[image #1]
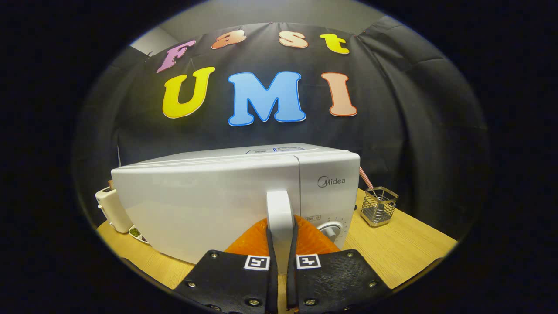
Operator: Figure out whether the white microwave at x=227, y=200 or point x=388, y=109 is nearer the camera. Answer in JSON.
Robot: {"value": "white microwave at x=227, y=200"}
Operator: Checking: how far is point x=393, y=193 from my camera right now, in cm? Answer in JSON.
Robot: {"value_cm": 29.9}
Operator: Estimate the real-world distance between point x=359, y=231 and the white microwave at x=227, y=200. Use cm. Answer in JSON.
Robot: {"value_cm": 33.9}
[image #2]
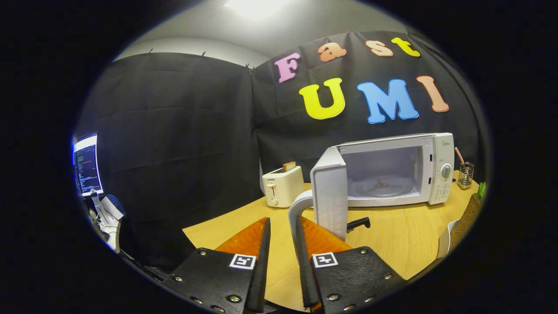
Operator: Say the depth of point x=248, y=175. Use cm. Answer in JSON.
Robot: {"value_cm": 109.2}
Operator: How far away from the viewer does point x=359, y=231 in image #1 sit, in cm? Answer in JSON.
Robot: {"value_cm": 28.9}
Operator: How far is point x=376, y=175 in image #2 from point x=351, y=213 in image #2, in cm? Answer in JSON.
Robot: {"value_cm": 24.0}
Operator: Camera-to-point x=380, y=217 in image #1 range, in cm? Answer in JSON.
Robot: {"value_cm": 29.3}
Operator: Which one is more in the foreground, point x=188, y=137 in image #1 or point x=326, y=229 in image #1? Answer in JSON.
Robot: {"value": "point x=326, y=229 in image #1"}
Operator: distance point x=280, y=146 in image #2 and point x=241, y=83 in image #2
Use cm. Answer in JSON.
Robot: {"value_cm": 74.7}
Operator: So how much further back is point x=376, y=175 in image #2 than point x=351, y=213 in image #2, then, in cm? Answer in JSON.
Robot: {"value_cm": 10.5}
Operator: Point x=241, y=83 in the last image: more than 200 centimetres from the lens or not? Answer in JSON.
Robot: {"value": false}
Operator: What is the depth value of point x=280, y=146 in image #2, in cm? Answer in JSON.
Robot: {"value_cm": 109.6}
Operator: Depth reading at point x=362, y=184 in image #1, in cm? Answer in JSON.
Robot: {"value_cm": 61.8}
